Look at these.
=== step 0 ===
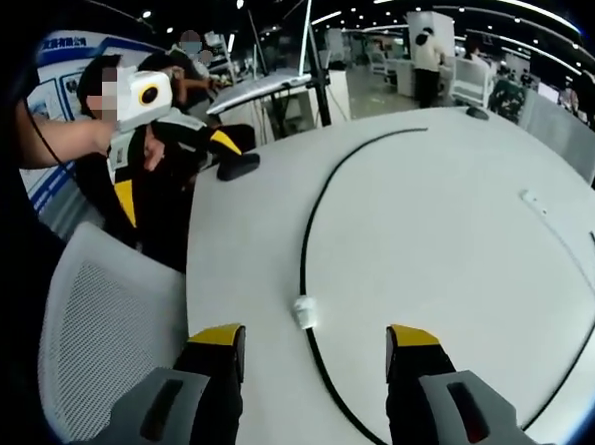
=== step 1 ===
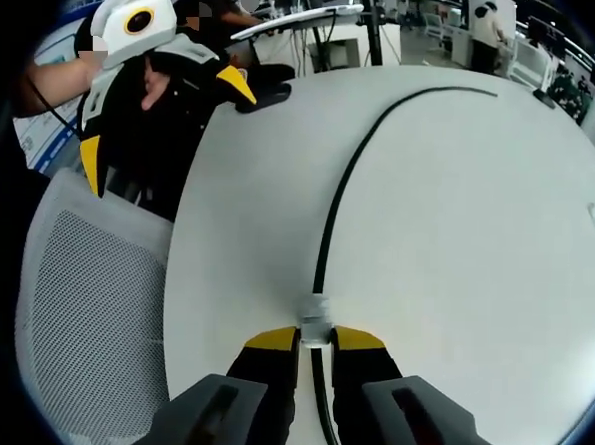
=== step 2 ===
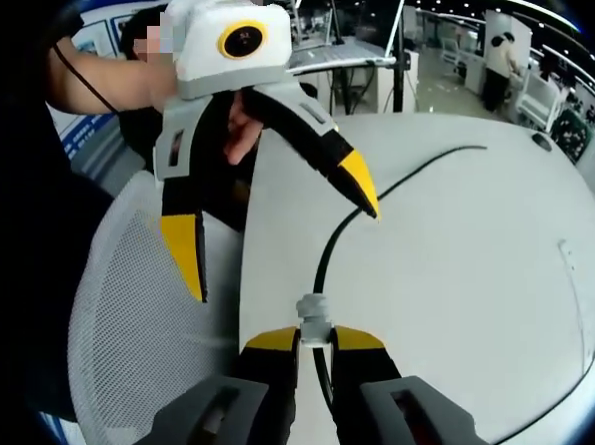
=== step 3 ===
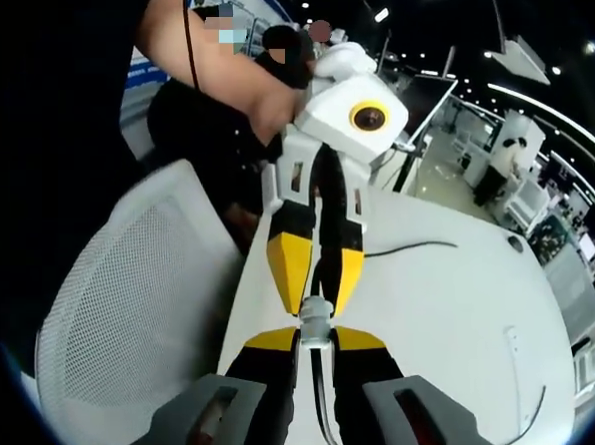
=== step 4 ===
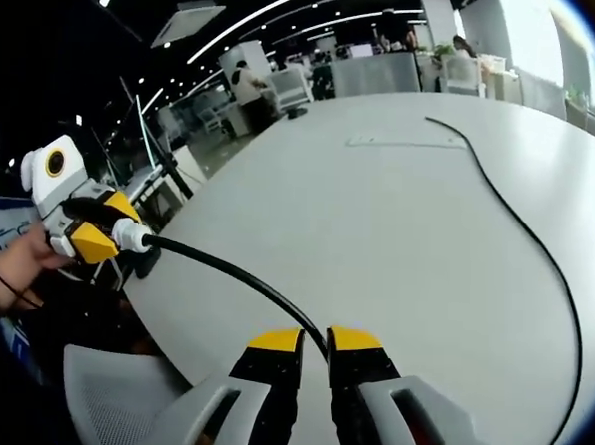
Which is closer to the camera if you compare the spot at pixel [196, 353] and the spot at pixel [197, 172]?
The spot at pixel [196, 353].

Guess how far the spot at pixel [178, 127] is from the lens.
Approx. 164.6 inches.

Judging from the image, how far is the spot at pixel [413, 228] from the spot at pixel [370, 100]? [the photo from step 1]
Approx. 8.5 inches.

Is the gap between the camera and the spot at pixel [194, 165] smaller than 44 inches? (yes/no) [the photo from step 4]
No.

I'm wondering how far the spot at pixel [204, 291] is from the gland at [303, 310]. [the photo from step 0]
Approx. 5.3 inches.

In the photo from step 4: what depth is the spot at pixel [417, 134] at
Approx. 17.2 inches.

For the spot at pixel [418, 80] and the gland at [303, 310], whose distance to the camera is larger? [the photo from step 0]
The spot at pixel [418, 80].

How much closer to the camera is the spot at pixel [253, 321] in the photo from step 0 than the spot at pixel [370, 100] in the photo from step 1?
2.2 inches.

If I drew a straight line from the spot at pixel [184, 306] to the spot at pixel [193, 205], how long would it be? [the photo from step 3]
Approx. 5.7 inches.

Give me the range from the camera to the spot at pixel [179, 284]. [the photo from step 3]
Approx. 9.9 inches.

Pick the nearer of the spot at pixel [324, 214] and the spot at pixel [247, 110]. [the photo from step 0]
The spot at pixel [324, 214].

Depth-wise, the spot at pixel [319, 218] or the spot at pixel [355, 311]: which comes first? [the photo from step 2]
The spot at pixel [355, 311].

